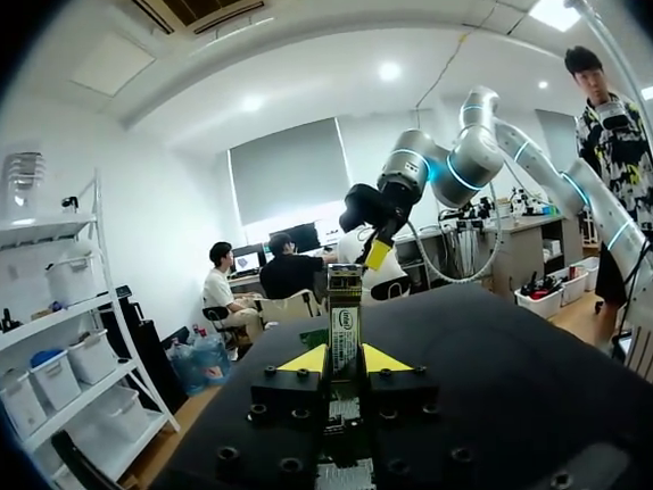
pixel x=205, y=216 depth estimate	3.06 m
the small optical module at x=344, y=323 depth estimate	0.11 m
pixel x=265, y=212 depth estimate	3.28 m
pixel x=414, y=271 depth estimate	2.80 m
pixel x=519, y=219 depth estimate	1.78 m
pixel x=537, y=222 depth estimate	1.43 m
